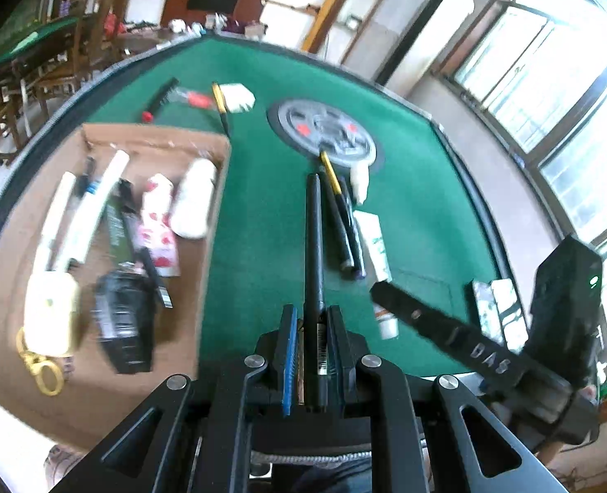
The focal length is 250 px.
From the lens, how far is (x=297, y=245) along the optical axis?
26.4cm

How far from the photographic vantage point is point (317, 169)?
0.346 meters

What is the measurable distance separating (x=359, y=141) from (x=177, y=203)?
36.2cm

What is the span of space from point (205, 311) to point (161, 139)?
0.197 meters

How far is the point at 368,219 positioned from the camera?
1.048ft

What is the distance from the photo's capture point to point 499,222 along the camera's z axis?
106.2 cm

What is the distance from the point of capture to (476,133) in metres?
1.243

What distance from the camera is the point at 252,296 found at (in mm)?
217

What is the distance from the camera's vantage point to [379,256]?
0.964ft

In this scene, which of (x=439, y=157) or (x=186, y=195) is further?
(x=439, y=157)

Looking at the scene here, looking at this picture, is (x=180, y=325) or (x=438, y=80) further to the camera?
(x=438, y=80)

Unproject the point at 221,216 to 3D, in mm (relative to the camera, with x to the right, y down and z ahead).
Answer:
(-83, -31, 248)

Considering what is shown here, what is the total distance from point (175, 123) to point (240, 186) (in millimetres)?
153

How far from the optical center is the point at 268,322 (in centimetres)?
21.0

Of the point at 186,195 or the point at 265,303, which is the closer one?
the point at 186,195

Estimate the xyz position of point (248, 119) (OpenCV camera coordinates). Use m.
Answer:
(-0.086, -0.198, 0.355)

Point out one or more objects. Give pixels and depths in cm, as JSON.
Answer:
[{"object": "long black pen", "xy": [314, 240], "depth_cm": 14.0}, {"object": "green felt table", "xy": [264, 215], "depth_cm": 26.9}, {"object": "white box", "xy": [239, 98], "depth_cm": 34.7}, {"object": "cardboard box", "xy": [157, 143], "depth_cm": 24.1}]

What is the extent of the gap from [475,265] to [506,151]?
1.217m
